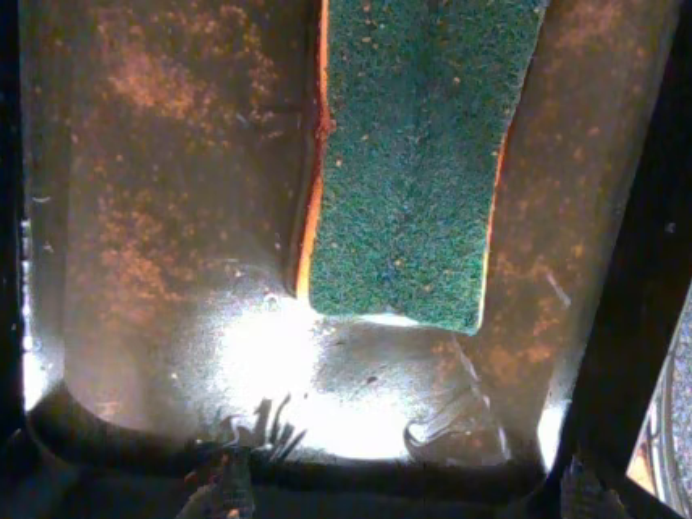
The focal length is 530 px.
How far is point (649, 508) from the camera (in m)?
0.069
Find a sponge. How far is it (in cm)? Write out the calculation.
Pixel: (424, 59)
Opposite edges: (318, 141), (499, 166)
Span in the image = √((499 − 318)² + (166 − 141)²) = 183 px
True span ≈ 4.4 cm
Distance from the camera = focal length × true span ÷ span in the image = 530 × 4.4 ÷ 183 = 12.7 cm
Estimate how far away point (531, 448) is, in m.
0.186
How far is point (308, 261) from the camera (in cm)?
13.3
